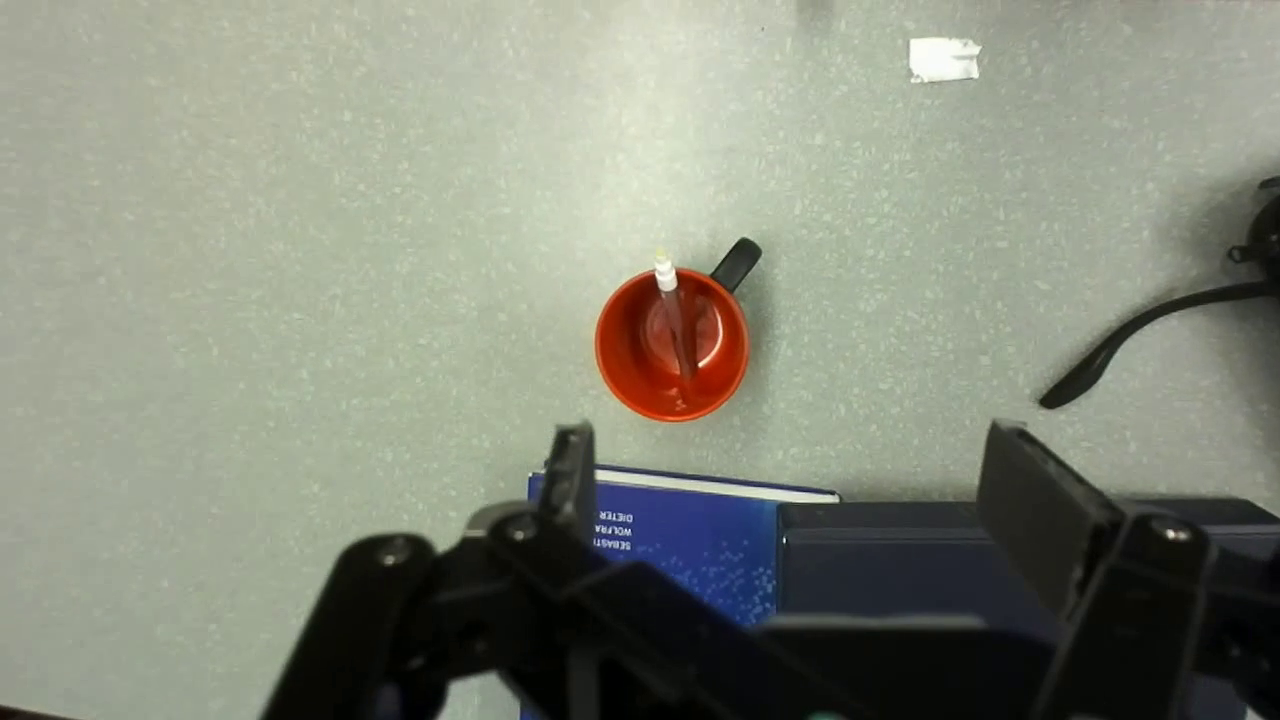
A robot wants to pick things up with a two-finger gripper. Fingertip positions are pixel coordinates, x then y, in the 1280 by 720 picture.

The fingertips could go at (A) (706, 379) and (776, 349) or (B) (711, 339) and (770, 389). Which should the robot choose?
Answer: B

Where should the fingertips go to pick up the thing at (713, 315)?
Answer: [[596, 303], [680, 427]]

